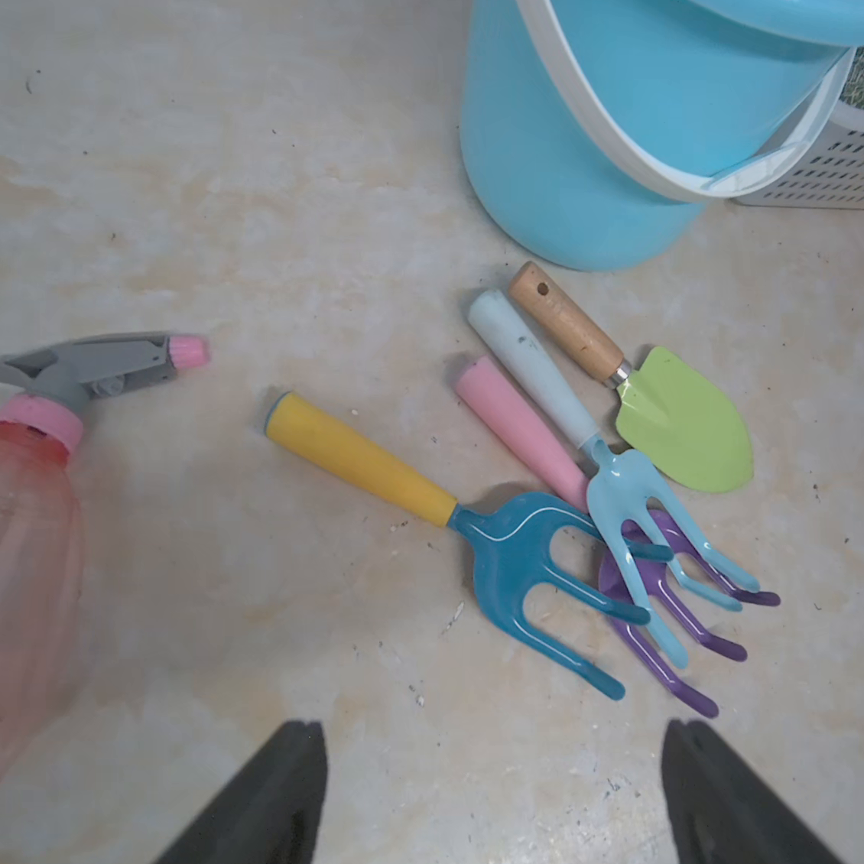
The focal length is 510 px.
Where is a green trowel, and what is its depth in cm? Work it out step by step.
Pixel: (680, 426)
Edge pixels: (516, 277), (747, 480)
Size in the image = √((747 - 516)² + (480 - 277)²) = 308 px
True size ≈ 18.6 cm
Depth = focal length × true size / size in the image = 510 × 18.6 / 308 = 30.8 cm
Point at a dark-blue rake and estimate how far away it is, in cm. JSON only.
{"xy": [513, 560], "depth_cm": 25.9}
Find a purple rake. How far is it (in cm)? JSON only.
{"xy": [511, 422], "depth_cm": 28.1}
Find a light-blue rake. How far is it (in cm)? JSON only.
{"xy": [622, 485], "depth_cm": 28.7}
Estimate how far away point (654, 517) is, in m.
0.289
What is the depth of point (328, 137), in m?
0.327
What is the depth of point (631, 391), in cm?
31.4
